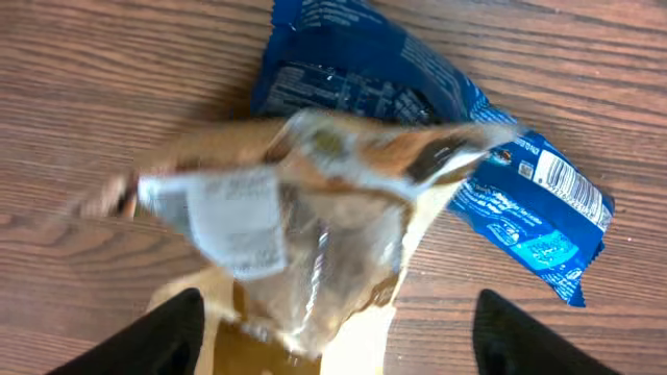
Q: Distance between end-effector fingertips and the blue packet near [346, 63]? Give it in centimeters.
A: 8.1
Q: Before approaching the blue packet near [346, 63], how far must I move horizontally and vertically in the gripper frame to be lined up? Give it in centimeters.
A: right 0.5, up 6.0
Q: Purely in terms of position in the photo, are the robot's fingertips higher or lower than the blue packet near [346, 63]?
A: lower
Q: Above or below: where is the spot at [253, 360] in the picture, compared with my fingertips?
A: below
